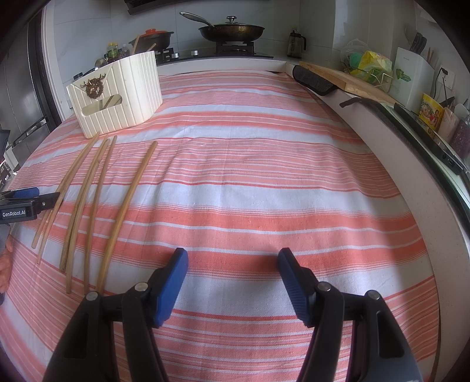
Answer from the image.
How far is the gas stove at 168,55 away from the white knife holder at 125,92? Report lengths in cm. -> 77.0 cm
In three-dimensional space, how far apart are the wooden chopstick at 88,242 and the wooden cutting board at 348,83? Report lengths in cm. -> 42.6 cm
